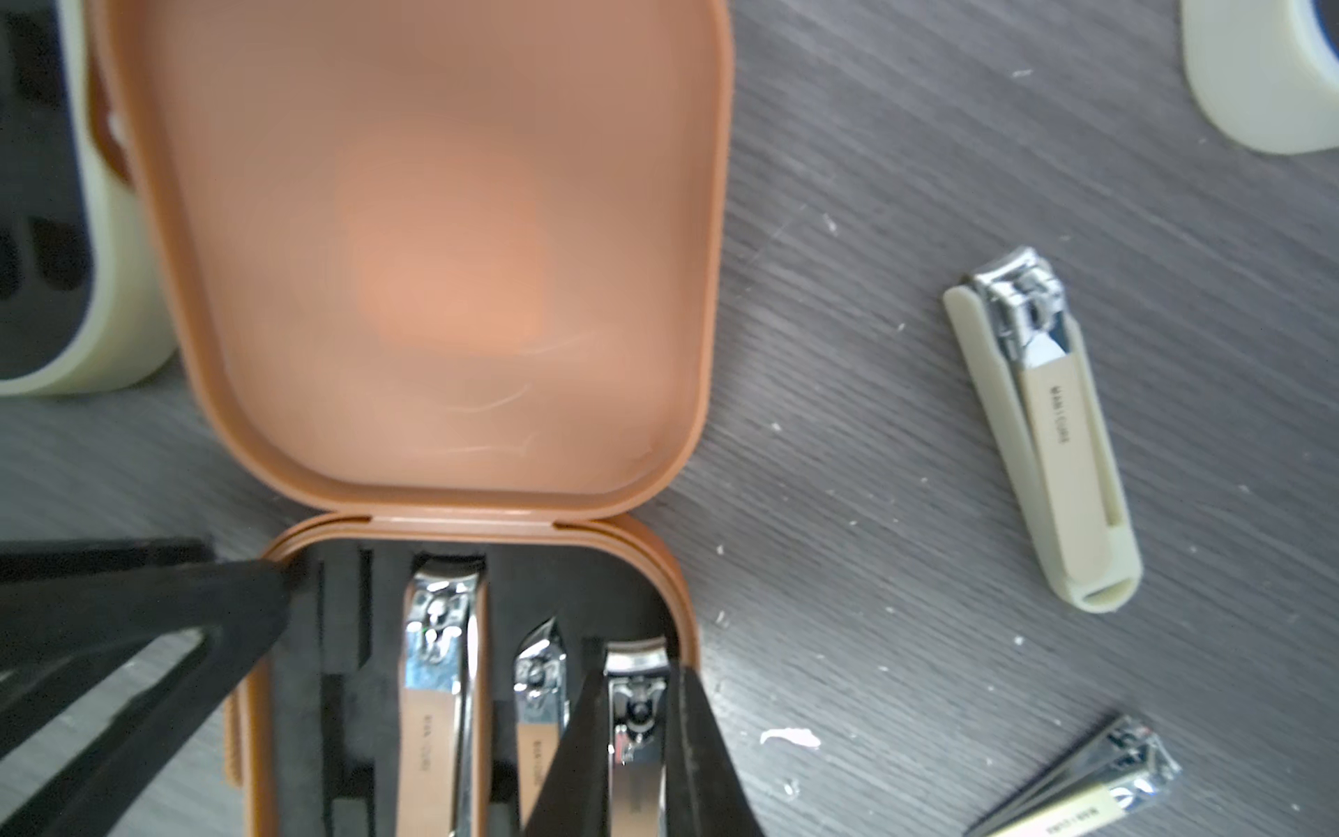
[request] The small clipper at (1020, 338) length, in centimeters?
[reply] Around 8.6 cm, longest side.
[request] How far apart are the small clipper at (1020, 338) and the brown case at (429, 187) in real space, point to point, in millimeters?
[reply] Around 127 mm, point to point.
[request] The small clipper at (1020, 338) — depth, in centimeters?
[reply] Approximately 10.5 cm.
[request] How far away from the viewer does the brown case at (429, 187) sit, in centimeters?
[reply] The depth is 8.6 cm.
